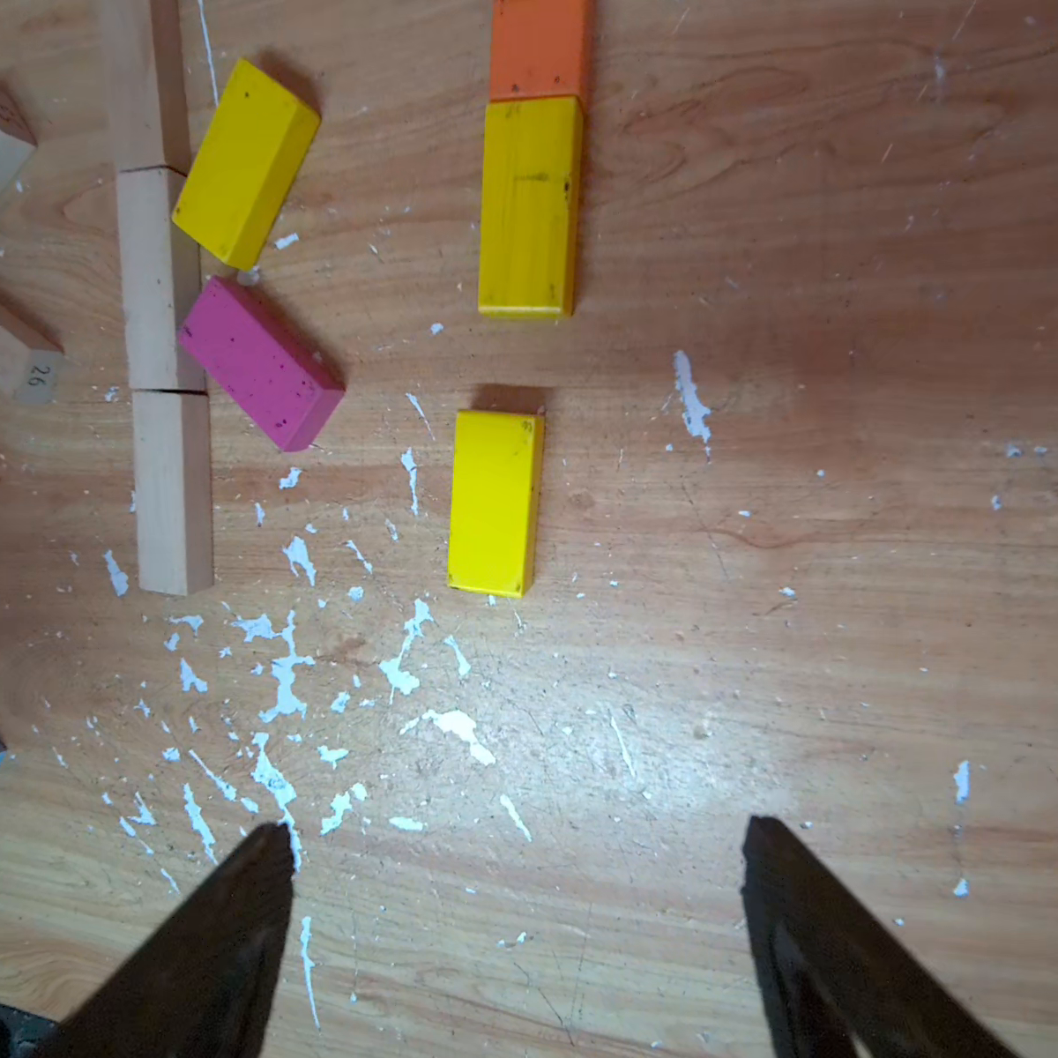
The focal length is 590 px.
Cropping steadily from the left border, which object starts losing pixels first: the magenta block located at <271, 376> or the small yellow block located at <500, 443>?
the magenta block
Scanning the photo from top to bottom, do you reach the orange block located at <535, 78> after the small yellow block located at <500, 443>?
no
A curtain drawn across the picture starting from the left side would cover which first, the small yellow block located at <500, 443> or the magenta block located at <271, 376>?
the magenta block
